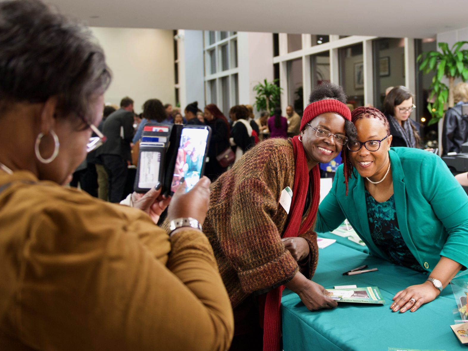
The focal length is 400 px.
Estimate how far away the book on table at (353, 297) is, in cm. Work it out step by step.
Opposite edges: (327, 291), (381, 294)
Physical size ≈ 19.8 cm
Size in the image = √((381 - 327)² + (294 - 291)²) = 54 px
Distance = focal length · physical size / size in the image = 400 · 19.8 / 54 = 146.7 cm
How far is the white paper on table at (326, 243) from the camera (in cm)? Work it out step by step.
Opposite edges: (316, 239), (335, 241)
Physical size ≈ 11.0 cm
Size in the image = √((335 - 316)² + (241 - 239)²) = 19 px
Distance = focal length · physical size / size in the image = 400 · 11.0 / 19 = 231.6 cm
